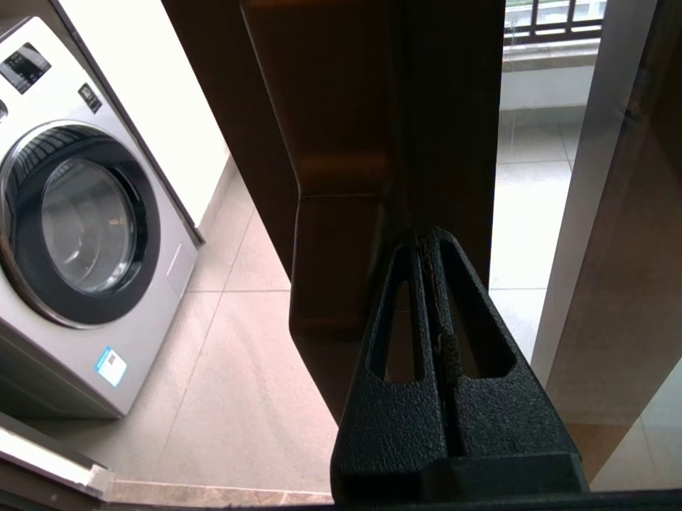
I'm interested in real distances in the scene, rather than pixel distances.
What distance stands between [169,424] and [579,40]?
5.676 feet

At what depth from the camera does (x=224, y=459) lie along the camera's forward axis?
1.178 meters

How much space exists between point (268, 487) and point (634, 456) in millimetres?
857

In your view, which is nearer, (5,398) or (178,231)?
(5,398)

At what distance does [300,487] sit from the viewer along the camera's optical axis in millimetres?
1091

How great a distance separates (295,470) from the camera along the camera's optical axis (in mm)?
1117

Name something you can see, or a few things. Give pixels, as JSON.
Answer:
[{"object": "dark block", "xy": [335, 263]}]

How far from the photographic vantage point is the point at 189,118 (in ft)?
5.241

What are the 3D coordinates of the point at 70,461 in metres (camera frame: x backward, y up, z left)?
(-1.094, -0.475, 0.617)

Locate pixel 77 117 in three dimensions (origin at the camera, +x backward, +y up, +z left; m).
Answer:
(-1.097, 0.318, 0.602)

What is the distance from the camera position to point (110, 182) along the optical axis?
1.210m

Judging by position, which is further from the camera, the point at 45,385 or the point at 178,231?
the point at 178,231

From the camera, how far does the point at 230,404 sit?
1.264m

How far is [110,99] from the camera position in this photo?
4.061 ft

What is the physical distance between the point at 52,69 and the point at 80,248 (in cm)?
40.2

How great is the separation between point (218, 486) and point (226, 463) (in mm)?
55

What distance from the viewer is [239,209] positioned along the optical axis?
1.731m
